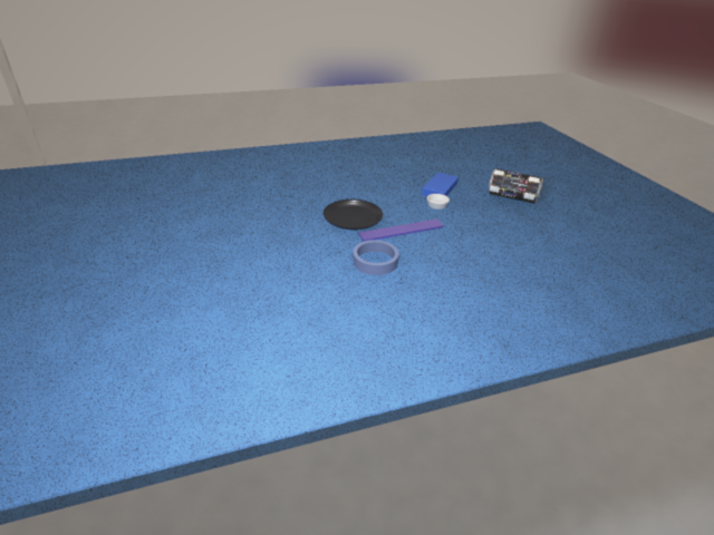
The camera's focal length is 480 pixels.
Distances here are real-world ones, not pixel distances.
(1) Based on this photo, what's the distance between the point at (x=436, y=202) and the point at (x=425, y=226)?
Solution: about 5.2 inches
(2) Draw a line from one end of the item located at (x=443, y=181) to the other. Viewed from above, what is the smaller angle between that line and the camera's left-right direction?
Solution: about 62 degrees
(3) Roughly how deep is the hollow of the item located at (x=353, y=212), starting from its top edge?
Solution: about 0.5 inches
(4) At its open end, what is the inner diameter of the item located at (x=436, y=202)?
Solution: about 2.0 inches
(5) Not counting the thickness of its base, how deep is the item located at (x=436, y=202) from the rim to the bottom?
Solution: about 0.5 inches
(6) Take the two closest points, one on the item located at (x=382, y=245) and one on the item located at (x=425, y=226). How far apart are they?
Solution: about 1.3 inches
